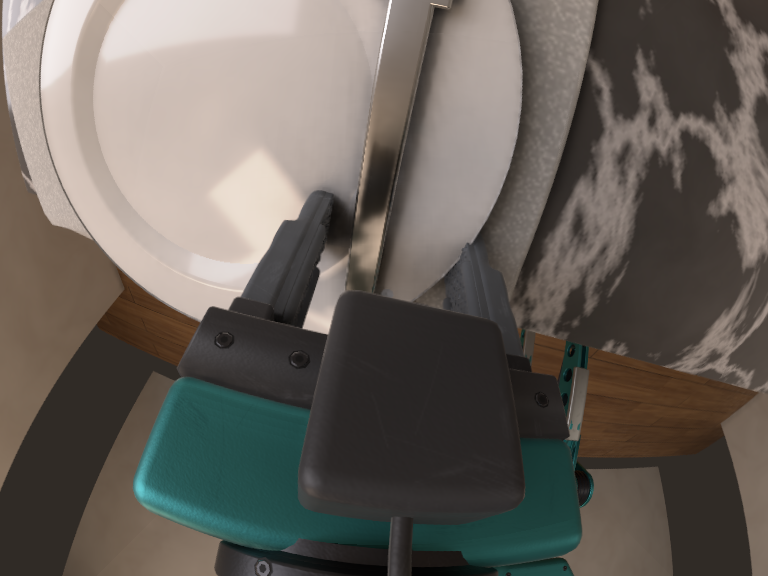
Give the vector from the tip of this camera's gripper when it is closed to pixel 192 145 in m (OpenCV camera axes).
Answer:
(-0.099, -0.044, -0.023)

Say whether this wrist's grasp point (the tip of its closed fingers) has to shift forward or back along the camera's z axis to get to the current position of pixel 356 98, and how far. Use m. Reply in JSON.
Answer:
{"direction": "back", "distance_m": 0.043}

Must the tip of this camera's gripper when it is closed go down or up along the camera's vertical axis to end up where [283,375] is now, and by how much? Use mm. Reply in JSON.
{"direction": "down", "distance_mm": 45}

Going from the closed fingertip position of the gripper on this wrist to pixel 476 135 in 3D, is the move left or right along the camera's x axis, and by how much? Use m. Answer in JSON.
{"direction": "right", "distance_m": 0.030}

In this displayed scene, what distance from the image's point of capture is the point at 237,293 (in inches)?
7.32

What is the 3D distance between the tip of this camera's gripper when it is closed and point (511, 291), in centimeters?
7.3

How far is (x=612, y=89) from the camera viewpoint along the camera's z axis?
0.099 m

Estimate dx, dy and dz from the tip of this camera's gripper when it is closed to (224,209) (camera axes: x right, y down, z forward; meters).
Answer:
(-0.089, -0.015, 0.000)

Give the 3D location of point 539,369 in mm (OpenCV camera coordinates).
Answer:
(734, 385, 1393)

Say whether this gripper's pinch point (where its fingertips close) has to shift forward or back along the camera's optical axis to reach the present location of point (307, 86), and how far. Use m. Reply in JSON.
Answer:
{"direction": "back", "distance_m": 0.044}

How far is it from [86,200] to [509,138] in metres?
0.252

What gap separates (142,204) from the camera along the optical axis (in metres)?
0.160

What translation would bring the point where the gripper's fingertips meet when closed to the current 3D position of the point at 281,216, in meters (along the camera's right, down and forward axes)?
(-0.055, -0.009, -0.001)

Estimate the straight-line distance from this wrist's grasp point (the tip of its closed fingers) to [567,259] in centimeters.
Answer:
9.8

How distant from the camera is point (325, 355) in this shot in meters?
0.047

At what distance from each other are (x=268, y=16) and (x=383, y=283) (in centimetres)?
13.4

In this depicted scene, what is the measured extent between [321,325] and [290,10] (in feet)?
0.536

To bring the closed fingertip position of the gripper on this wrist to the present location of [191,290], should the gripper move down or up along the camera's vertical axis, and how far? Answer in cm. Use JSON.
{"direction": "down", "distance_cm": 2.8}

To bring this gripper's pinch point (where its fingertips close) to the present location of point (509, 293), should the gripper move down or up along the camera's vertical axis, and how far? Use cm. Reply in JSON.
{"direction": "down", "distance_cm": 3.0}

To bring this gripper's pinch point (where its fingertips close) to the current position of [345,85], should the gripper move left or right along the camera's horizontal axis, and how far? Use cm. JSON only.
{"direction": "left", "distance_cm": 1.9}
